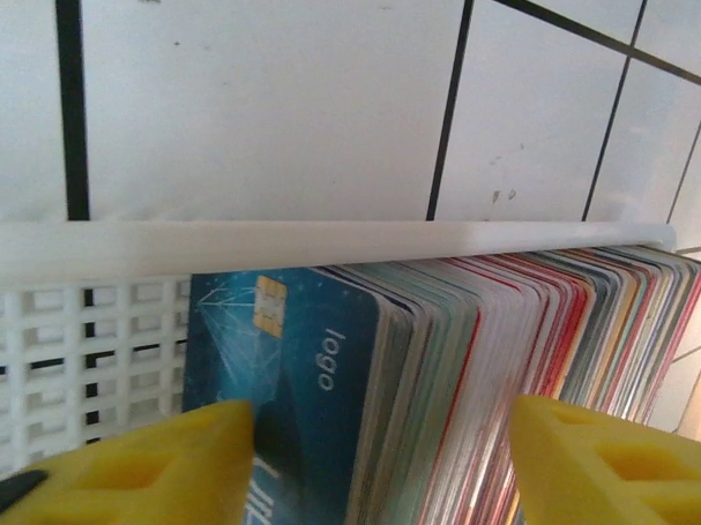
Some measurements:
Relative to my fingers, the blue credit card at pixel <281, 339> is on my left.
